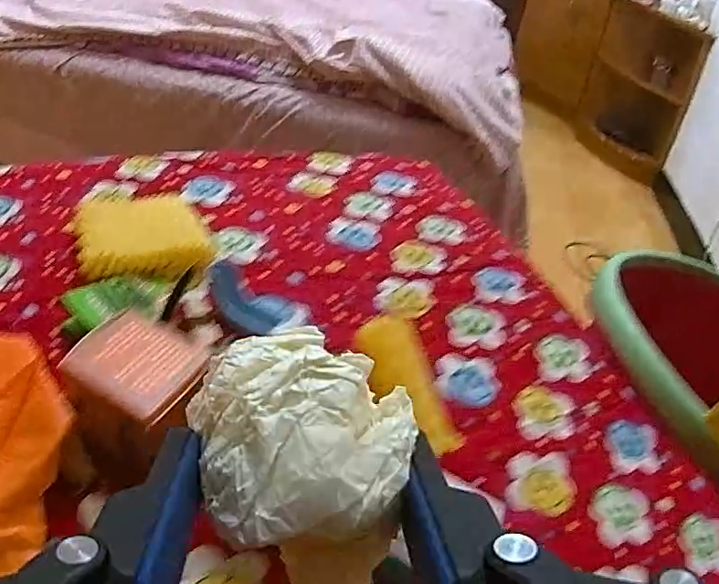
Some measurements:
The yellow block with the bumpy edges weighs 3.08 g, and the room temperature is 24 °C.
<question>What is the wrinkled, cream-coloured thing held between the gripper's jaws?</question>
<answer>Crumpled paper</answer>
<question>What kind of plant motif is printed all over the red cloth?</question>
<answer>Flowers</answer>
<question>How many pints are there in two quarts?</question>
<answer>There are four pints in two quarts.</answer>
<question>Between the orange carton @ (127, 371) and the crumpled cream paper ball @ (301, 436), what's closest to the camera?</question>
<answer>The crumpled cream paper ball is closer to the camera.</answer>
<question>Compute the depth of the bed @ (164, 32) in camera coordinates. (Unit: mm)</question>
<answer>Looks like 972 mm.</answer>
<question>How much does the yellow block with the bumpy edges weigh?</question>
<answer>3.08 g</answer>
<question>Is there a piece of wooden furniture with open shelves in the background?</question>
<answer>Yes, there is</answer>
